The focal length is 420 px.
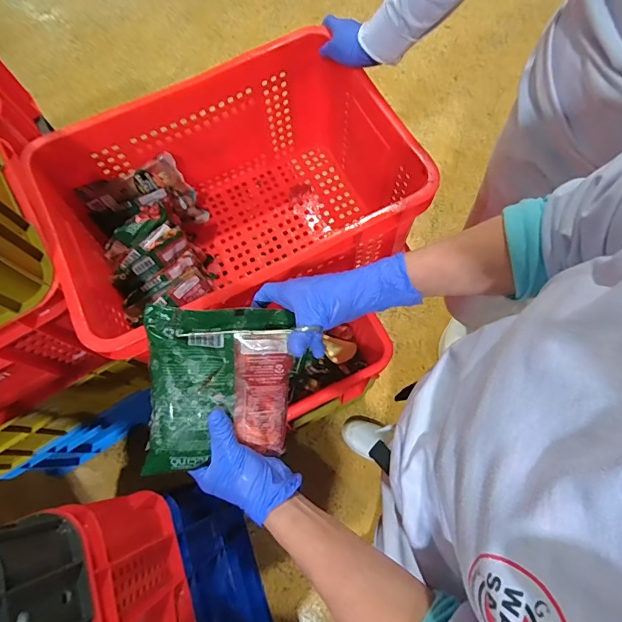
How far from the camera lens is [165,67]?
1.591 m

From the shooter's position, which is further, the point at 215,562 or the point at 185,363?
the point at 215,562

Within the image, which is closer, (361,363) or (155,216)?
(155,216)

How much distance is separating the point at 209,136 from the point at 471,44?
4.633 feet

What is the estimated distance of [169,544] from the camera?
655 millimetres

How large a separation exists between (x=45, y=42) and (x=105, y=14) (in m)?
0.259

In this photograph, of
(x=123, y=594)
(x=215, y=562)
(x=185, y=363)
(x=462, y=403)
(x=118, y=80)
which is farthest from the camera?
(x=118, y=80)

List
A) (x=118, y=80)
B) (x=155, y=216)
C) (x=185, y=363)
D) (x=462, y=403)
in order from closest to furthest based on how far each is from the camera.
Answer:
(x=462, y=403) < (x=185, y=363) < (x=155, y=216) < (x=118, y=80)

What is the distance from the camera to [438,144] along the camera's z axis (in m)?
1.494

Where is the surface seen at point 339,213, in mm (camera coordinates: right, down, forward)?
(57, -193, 830)

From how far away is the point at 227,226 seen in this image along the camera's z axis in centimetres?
82.9

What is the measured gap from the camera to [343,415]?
3.993 feet

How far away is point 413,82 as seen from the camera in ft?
5.197

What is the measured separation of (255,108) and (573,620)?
0.758 metres

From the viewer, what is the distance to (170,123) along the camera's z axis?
0.665m

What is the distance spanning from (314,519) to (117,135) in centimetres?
60.2

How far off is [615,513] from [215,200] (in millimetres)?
803

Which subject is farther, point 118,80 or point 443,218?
point 118,80

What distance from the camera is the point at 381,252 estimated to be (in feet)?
2.129

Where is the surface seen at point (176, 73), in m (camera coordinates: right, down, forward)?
(-0.508, -0.895, 1.587)

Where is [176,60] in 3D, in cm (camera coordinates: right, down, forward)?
(-51.2, -95.6, 160.5)

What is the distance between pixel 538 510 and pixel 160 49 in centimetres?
192.0

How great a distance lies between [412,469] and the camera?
1.253 ft
